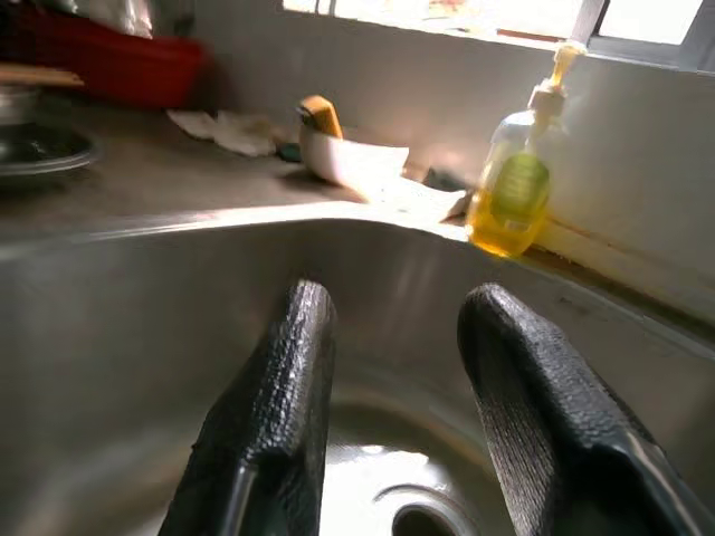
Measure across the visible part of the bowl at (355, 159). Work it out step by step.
True size ≈ 12.0 cm
Edges: (299, 142), (400, 174)
Size in pixels = sqrt((400 - 299)^2 + (174 - 142)^2) = 106 px
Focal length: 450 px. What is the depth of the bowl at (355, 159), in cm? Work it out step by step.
Distance = focal length * true size / size in pixels = 450 * 12.0 / 106 = 50.9 cm
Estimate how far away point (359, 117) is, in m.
0.60
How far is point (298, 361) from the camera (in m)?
0.07
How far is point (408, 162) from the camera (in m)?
0.55
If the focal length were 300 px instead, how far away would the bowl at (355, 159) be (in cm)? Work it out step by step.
Distance = focal length * true size / size in pixels = 300 * 12.0 / 106 = 34.0 cm
